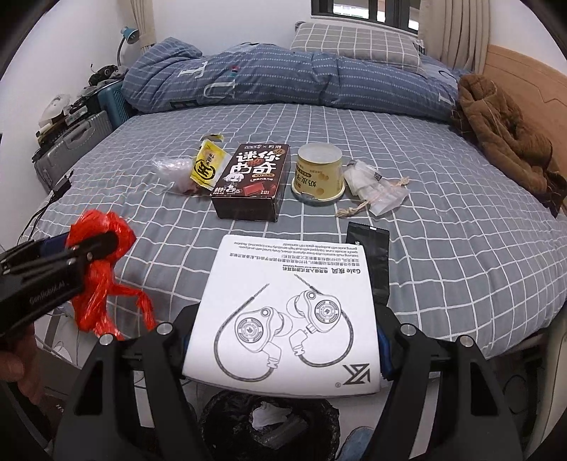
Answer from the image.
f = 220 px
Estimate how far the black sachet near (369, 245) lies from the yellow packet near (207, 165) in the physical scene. ~0.288 m
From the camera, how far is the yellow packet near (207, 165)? ~0.349 m
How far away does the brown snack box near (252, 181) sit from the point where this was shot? ~0.293 m
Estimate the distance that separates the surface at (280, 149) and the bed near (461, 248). ~0.340 m
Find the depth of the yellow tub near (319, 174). ~0.293 m
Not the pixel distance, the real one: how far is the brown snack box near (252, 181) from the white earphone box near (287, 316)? ~0.245 m
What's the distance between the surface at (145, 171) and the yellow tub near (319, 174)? ~0.396 m
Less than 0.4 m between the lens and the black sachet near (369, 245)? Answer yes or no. yes
